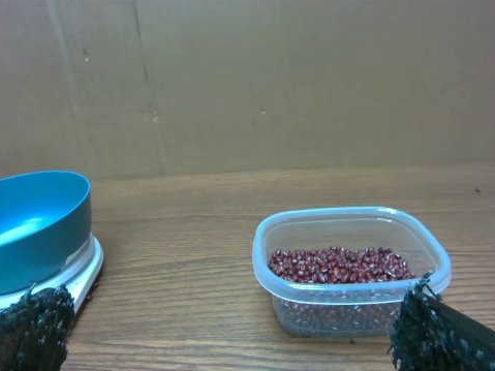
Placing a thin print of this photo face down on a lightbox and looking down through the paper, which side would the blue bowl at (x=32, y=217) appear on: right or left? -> right
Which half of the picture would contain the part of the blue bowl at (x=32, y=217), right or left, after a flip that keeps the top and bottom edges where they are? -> right
